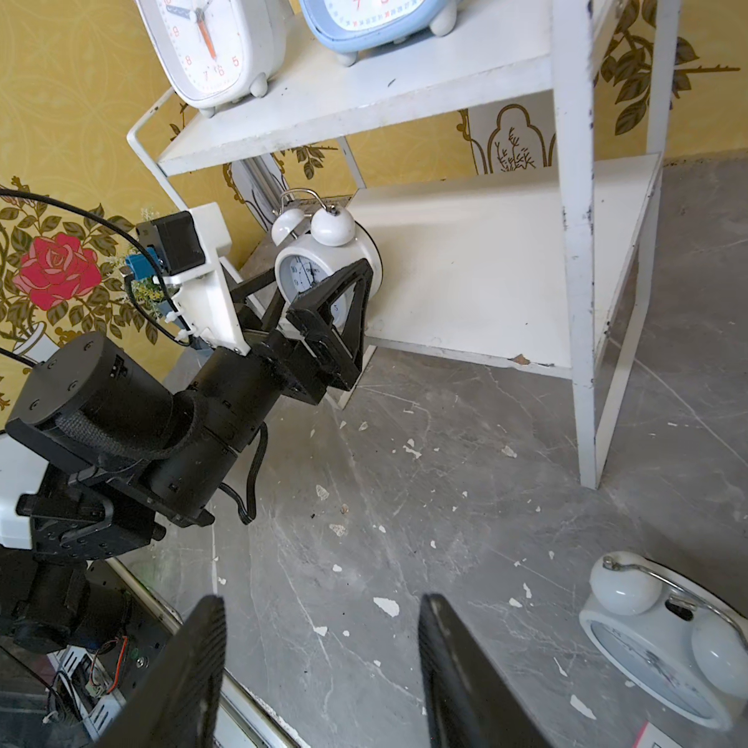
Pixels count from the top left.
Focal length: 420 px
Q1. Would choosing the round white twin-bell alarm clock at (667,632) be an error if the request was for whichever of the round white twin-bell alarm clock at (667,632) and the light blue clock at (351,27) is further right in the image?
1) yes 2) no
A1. 2

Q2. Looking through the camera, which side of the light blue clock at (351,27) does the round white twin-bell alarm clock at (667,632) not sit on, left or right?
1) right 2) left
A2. 2

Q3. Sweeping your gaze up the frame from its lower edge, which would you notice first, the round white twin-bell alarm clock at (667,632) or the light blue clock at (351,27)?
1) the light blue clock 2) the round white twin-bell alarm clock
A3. 2

